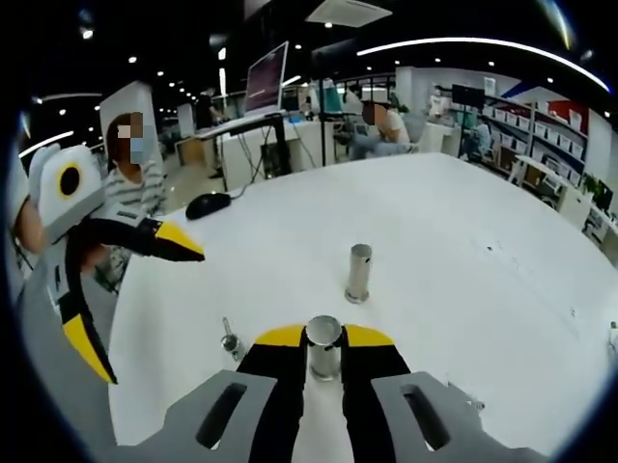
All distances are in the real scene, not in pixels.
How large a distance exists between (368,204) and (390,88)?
568.8cm

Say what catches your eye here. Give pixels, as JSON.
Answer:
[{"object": "metal pin", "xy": [324, 349]}]

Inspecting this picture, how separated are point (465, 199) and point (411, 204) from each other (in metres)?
0.172

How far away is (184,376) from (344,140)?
2.713 meters

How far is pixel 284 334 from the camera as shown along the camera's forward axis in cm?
9.4

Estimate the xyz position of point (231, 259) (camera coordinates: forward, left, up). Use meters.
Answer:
(0.272, 0.125, -0.034)

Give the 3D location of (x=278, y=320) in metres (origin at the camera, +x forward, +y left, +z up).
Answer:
(0.191, 0.041, -0.086)

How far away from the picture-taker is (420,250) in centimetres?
26.5

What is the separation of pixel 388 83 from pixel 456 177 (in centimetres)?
543.3

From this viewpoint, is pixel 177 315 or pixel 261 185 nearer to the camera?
pixel 177 315

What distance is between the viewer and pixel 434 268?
0.771 feet

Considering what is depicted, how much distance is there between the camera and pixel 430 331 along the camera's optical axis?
0.166m

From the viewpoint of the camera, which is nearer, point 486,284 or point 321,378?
point 321,378

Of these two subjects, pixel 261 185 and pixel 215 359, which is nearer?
pixel 215 359

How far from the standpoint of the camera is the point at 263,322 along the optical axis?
190mm

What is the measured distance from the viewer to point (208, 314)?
195mm

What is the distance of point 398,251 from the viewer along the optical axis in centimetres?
26.8

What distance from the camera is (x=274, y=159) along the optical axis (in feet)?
7.305
